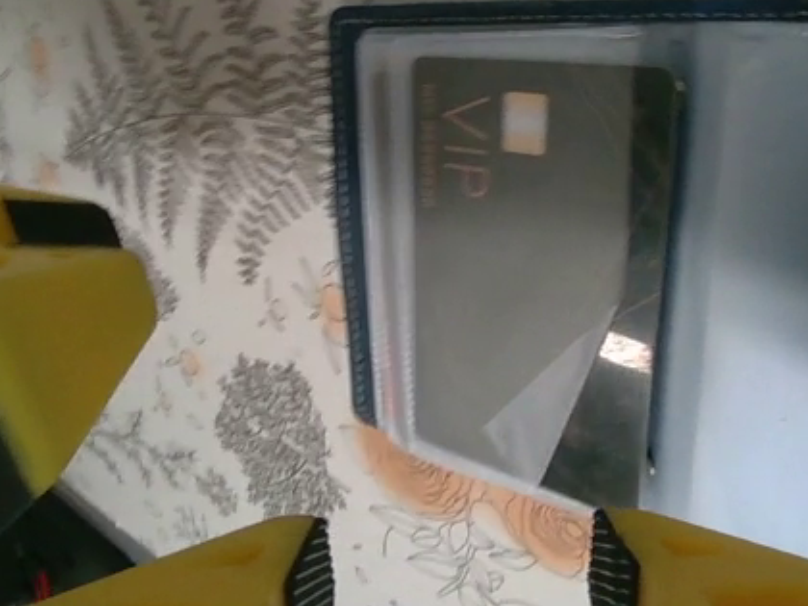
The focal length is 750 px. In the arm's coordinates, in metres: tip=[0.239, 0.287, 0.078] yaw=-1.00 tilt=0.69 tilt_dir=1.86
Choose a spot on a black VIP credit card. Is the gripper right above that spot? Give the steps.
Black VIP credit card: at (520, 260)
Where the gripper would land: (650, 388)
Gap right in the image ~ -0.027 m
Gap up in the image ~ 0.021 m
Image right, in the arm's axes = (cos(yaw), sin(yaw)) = (cos(-1.00), sin(-1.00)) = (0.540, -0.841)
Image up, in the arm's axes = (-sin(yaw), cos(yaw)) = (0.841, 0.540)
Move = gap right * image right + gap up * image up = -0.027 * (0.540, -0.841) + 0.021 * (0.841, 0.540) = (0.003, 0.034) m
Target = tip + move = (0.239, 0.287) + (0.003, 0.034) = (0.242, 0.321) m
Length of the move = sqrt(0.003**2 + 0.034**2) = 0.034 m
Lined up (within 0.02 m)? 0.034 >= 0.02, so no
